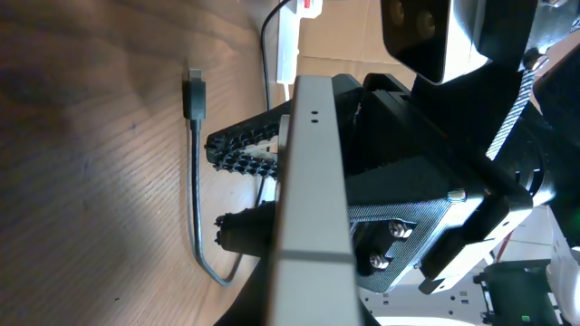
Which one's further back, the phone located at 312,181 or the spot at pixel 293,34? -> The spot at pixel 293,34
How much more remote from the camera is the spot at pixel 197,154 than the spot at pixel 565,97? (in inches) -> Approx. 2.3 in
Estimate the camera's range to the spot at pixel 249,121. (in inches) -> Approx. 5.2 in
Okay, how far behind the spot at pixel 134,231 does the spot at pixel 207,248 sit? (in inches) -> Approx. 4.1 in
Checking: how far is the spot at pixel 46,120 from my camera right now? (in inches) -> Approx. 3.5 in
